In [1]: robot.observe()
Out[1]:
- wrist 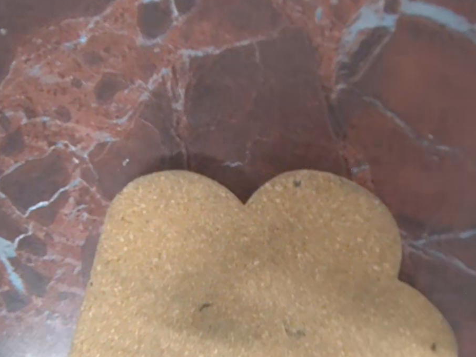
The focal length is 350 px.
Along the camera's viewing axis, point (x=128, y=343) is 4.6 inches out.
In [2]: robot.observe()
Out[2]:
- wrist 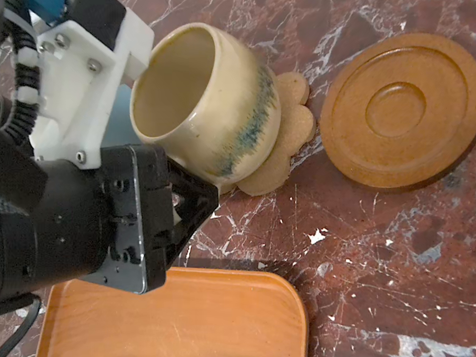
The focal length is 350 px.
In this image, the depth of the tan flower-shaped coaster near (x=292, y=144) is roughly 11.4 inches.
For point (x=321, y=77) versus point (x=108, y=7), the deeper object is point (x=321, y=77).
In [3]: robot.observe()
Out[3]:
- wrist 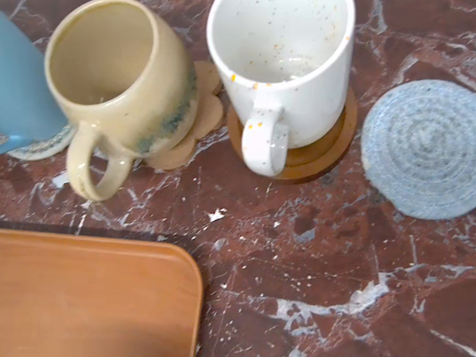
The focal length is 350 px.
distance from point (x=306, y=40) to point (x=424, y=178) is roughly 5.4 inches
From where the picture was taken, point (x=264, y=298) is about 10.5 inches away.
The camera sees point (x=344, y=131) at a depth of 11.2 inches.
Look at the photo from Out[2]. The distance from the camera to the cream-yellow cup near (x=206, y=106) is 8.7 inches.
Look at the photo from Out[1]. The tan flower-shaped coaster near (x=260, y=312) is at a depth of 4.4 inches.
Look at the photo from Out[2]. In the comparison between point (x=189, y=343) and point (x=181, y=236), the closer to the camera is point (x=181, y=236).
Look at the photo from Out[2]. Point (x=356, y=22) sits 11.8 inches from the camera.
